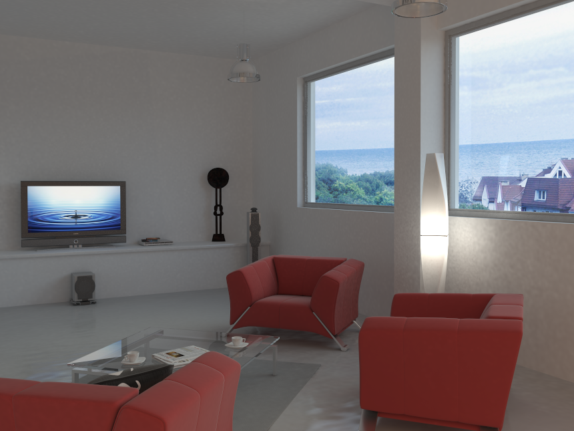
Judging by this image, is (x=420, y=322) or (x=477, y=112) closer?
(x=420, y=322)

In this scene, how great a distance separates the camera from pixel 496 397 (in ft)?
10.9

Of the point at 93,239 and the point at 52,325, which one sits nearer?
the point at 52,325

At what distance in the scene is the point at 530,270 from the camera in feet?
15.8

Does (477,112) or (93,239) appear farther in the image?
(93,239)

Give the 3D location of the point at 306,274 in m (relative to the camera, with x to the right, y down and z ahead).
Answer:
(0.20, 0.61, 6.15)

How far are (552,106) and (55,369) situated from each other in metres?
4.55

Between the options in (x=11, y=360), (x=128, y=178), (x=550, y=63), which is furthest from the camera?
(x=128, y=178)

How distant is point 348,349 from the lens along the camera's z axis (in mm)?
5450

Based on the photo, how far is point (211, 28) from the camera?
24.5ft

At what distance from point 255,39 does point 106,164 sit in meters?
2.76

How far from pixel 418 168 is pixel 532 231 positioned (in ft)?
4.22

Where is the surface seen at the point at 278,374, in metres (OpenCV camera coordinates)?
(-0.07, 1.25, 4.70)

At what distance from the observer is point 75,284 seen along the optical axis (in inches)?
293

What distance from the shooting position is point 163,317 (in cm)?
677

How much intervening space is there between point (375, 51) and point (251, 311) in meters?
3.18

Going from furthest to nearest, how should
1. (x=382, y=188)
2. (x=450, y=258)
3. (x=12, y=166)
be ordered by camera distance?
(x=12, y=166) > (x=382, y=188) > (x=450, y=258)

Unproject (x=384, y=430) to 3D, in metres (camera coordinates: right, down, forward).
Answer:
(0.59, 1.31, 3.64)

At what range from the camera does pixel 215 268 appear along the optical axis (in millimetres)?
8685

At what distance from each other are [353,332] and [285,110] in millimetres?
3680

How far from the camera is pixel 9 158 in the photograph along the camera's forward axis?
7.87m

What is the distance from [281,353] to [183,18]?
414 cm

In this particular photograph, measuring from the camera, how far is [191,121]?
29.6 ft
